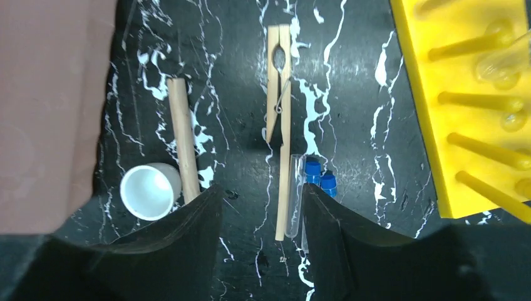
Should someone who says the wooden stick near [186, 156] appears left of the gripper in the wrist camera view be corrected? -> no
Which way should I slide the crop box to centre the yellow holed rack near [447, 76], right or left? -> right
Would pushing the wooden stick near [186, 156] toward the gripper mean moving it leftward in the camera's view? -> no
